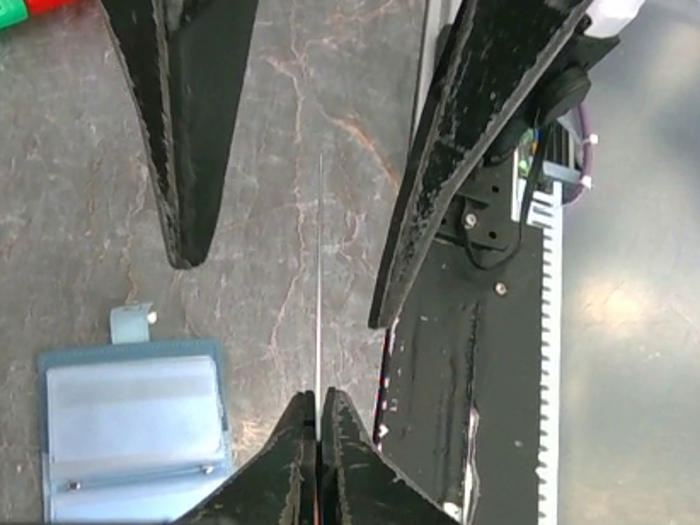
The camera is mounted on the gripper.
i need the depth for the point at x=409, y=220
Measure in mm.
roughly 123mm
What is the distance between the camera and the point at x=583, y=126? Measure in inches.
roughly 22.5in
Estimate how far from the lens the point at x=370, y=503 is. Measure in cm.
roughly 8.2cm
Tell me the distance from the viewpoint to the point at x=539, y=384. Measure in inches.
roughly 18.3in
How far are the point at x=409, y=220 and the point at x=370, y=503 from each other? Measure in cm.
roughly 5.7cm
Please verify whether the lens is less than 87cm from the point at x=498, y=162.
yes
